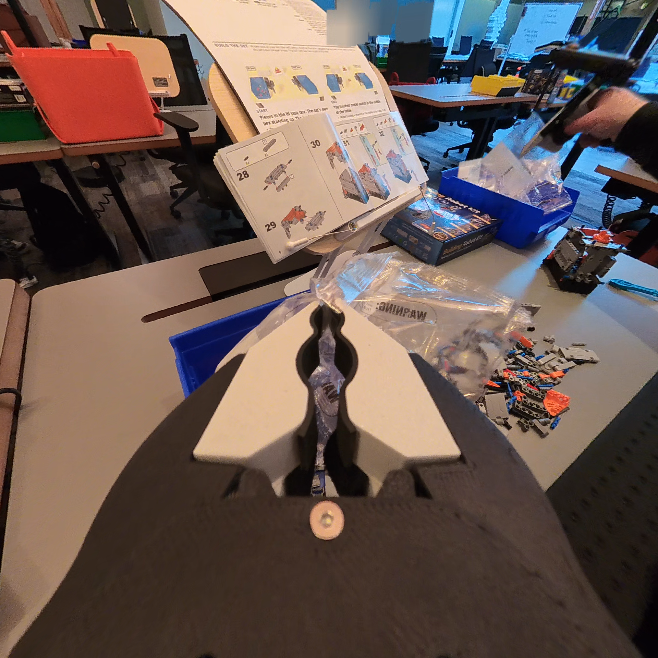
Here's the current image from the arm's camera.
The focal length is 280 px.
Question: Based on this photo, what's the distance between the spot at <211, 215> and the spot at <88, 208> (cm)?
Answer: About 80.7cm apart.

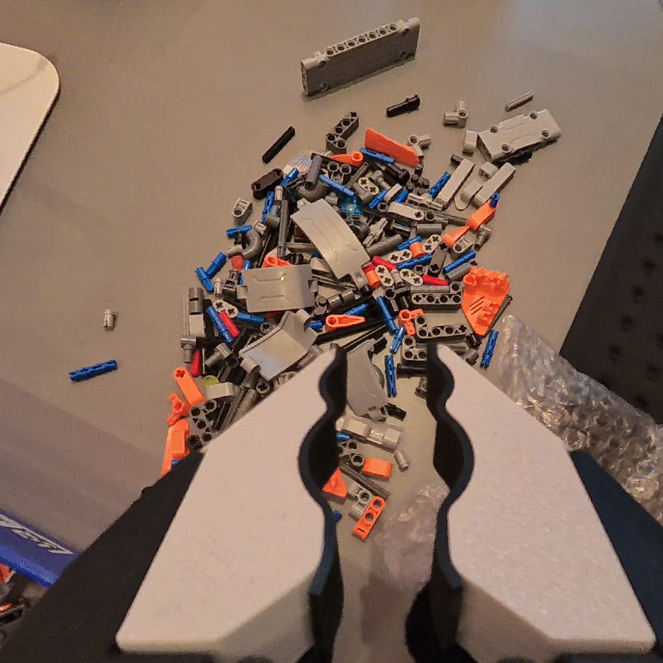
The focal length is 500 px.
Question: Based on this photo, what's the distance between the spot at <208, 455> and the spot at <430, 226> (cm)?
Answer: About 26.1cm apart.

